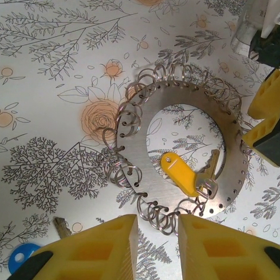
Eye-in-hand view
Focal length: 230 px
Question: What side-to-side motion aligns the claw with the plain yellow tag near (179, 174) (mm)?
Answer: right: 21 mm

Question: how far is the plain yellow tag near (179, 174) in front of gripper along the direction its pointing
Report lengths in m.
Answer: roughly 0.107 m

